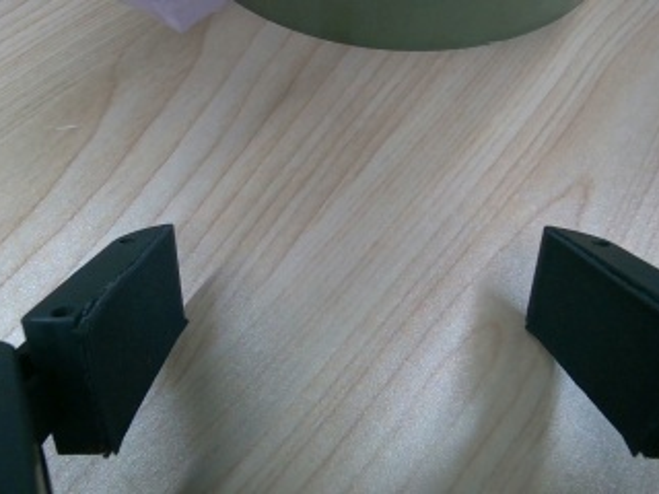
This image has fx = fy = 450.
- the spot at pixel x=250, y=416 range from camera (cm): 9
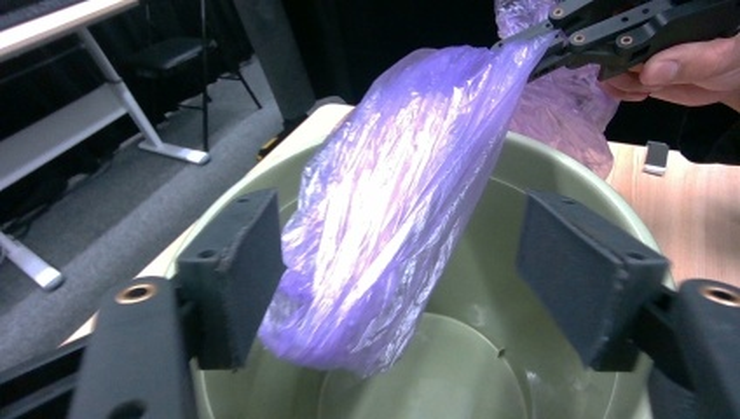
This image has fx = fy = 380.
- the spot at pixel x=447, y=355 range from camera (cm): 33
